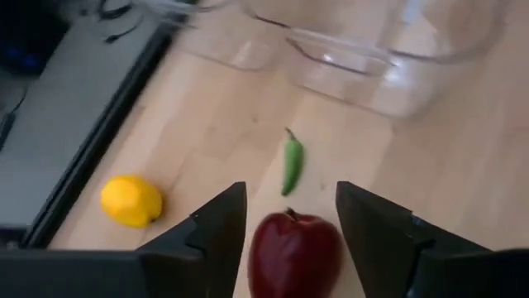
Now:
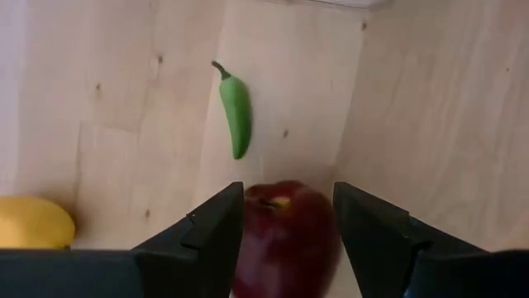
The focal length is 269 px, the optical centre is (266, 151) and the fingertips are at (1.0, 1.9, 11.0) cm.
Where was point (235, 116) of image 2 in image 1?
[290, 164]
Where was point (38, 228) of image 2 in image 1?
[145, 199]
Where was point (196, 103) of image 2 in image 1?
[267, 152]
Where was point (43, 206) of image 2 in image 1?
[152, 186]
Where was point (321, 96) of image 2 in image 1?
[353, 167]
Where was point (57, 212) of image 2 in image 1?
[156, 193]
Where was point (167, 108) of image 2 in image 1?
[247, 152]
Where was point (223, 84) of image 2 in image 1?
[289, 142]
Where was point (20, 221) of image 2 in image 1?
[139, 189]
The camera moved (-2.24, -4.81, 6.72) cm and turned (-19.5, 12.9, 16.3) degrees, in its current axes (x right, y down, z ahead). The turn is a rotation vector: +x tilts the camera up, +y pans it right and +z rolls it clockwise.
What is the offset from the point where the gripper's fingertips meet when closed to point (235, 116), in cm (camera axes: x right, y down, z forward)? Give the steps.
Match in image 1: (290, 164)
Lens distortion: small
Without the rotation = (290, 164) rotated by (19.5, -12.9, -16.3) degrees = (218, 72)
Parallax in y = 72 − 116 = -44 px
Pixels from centre = 72 − 151 = -79 px
Depth = (focal length × move down − pixels from centre × move ahead) / parallax = (269 × (-4.81) − (-79) × 6.72) / (-44) = (-1293.89 − (-530.88)) / (-44) = -763.01 / (-44) = 17.3 cm
Right of the camera = (x − centre x) × depth / focal length = (235 − 266) × 17.3 / 269 = -2.0 cm
Down from the camera = (y − centre y) × depth / focal length = (116 − 151) × 17.3 / 269 = -2.3 cm
Offset = (right, down, depth) − fingertips = (-2.0, -2.3, 17.3) − (1.0, 1.9, 11.0) = (-3.0, -4.2, 6.3) cm
Between the fingers? no
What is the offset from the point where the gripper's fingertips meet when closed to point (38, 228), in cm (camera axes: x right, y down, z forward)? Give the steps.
Match in image 1: (145, 199)
Lens distortion: small
Without the rotation = (145, 199) rotated by (19.5, -12.9, -16.3) degrees = (75, 153)
Parallax in y = 153 − 228 = -75 px
Pixels from centre = 153 − 151 = 2 px
Depth = (focal length × move down − pixels from centre × move ahead) / parallax = (269 × (-4.81) − 2 × 6.72) / (-75) = (-1293.89 − 13.44) / (-75) = -1307.33 / (-75) = 17.4 cm
Right of the camera ≈ -15.0 cm
Down from the camera ≈ 5.0 cm
Offset = (right, down, depth) − fingertips = (-15.0, 5.0, 17.4) − (1.0, 1.9, 11.0) = (-16.0, 3.1, 6.4) cm
Between the fingers? no
